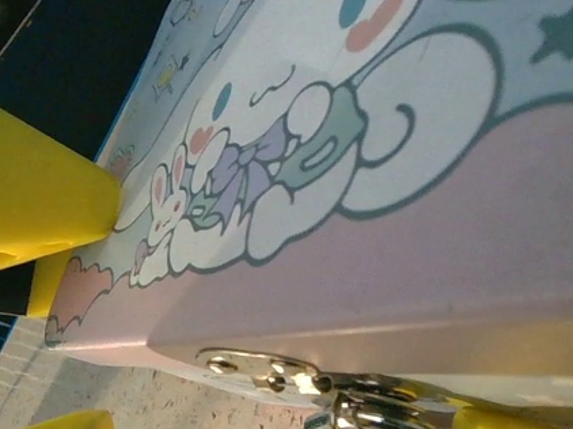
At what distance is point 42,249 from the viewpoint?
11.8 centimetres

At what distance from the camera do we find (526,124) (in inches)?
1.50

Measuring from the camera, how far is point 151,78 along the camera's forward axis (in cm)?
15.7

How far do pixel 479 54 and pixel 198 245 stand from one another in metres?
0.048

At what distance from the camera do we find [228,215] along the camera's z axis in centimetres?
7.4

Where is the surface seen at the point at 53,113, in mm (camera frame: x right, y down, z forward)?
(-277, -120, 628)

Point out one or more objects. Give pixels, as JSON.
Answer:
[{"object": "hasp", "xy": [292, 376]}]

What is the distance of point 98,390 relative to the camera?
292 mm

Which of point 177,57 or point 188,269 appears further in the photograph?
point 177,57

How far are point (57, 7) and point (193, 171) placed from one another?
0.615 meters

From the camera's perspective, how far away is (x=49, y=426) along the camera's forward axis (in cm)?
8.2

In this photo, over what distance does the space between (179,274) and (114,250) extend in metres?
0.036

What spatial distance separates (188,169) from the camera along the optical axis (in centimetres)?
9.9

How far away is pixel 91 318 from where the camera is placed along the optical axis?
0.106 meters

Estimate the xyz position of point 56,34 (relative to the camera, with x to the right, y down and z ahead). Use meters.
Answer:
(-0.267, -0.208, 0.615)

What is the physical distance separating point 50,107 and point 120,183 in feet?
1.838

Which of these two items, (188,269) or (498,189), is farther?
(188,269)

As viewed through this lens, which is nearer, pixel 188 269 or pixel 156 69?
pixel 188 269
